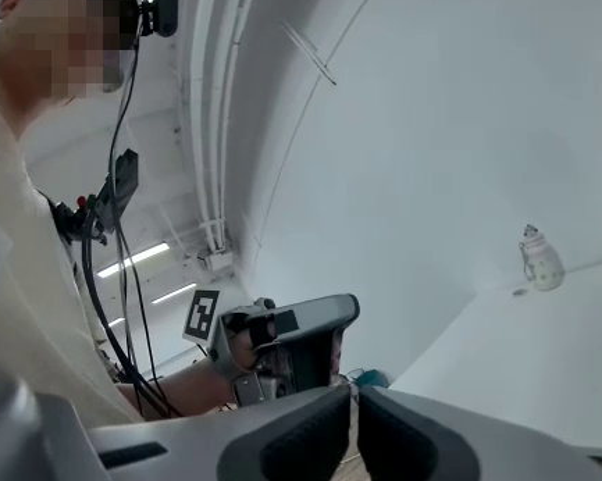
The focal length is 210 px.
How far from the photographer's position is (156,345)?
498.1 centimetres

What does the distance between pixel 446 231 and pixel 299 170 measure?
1215 mm

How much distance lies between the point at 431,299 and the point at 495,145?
738 millimetres

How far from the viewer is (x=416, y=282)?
3.108 feet

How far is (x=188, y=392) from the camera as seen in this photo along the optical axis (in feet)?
0.645

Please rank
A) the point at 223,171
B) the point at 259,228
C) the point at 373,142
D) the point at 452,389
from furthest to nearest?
the point at 259,228
the point at 223,171
the point at 373,142
the point at 452,389

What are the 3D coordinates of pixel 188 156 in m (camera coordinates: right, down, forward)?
(-1.683, -1.277, 3.091)

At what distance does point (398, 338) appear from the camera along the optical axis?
116.1cm

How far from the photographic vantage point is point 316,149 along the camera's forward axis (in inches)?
55.74

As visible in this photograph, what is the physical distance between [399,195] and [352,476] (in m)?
1.646

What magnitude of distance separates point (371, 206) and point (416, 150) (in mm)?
384

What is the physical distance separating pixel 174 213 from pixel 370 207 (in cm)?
394.5

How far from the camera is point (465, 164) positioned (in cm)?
61.7

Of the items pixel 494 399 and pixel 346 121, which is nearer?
pixel 494 399

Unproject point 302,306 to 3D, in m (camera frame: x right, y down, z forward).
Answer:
(0.000, 0.055, 0.173)

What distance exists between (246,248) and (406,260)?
3.239m

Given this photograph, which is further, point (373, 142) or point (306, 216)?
point (306, 216)

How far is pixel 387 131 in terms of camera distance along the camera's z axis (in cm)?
89.1

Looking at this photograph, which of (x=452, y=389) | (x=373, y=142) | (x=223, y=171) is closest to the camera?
(x=452, y=389)

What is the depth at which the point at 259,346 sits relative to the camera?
0.182 metres

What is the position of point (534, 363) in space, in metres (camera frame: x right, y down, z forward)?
(0.395, 0.193, 0.177)

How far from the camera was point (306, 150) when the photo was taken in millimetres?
1520

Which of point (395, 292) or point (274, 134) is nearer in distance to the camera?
point (395, 292)
